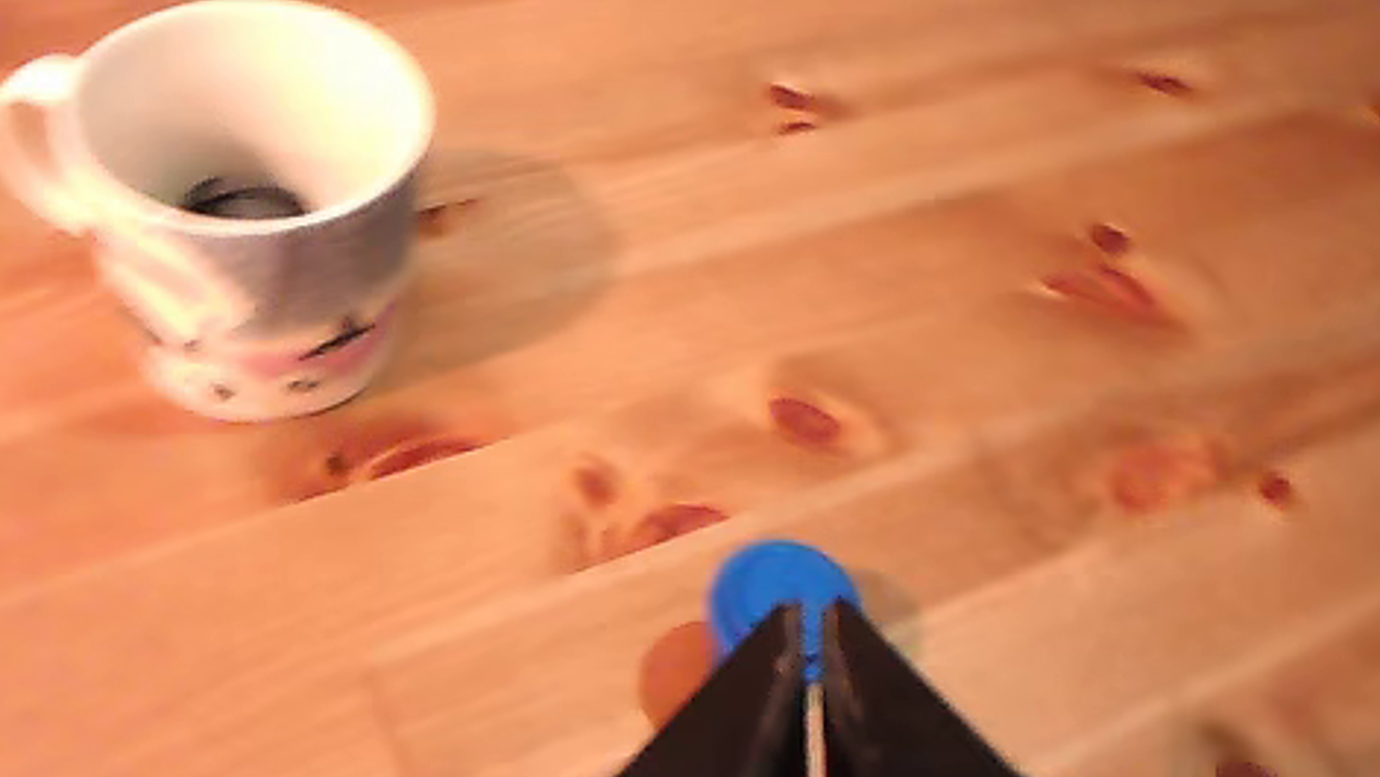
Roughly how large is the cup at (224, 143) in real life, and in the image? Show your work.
True size ≈ 10.4 cm
Opposite edges: (135, 20), (382, 359)
Size in pixels = sqrt((382 - 135)^2 + (359 - 20)^2) = 419 px
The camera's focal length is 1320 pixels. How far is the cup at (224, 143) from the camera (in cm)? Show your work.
Distance = focal length * true size / size in pixels = 1320 * 10.4 / 419 = 32.8 cm
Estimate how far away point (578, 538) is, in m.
0.355
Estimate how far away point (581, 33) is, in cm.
49.0
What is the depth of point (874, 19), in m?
0.535
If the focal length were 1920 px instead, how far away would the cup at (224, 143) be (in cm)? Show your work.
Distance = focal length * true size / size in pixels = 1920 * 10.4 / 419 = 47.7 cm
